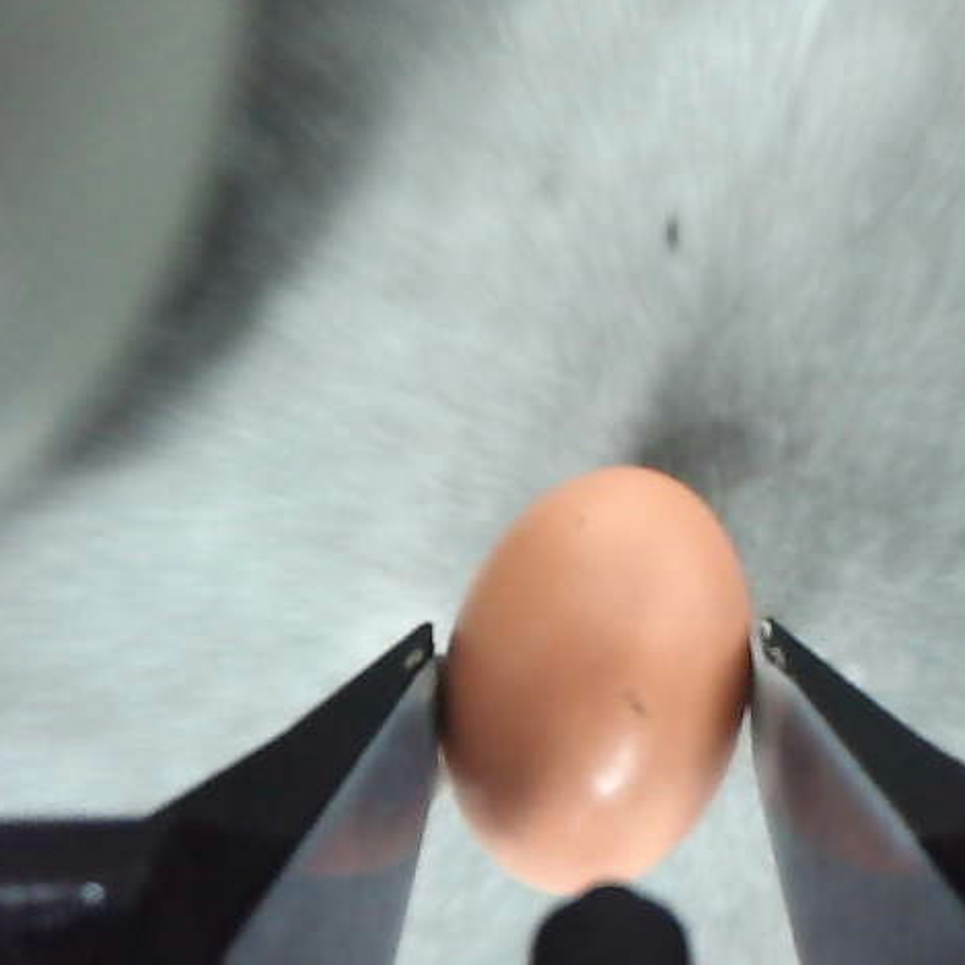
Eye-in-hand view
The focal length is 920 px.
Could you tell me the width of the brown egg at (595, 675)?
4cm.
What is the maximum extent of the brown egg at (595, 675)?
6cm.
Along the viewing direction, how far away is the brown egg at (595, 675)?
11cm.
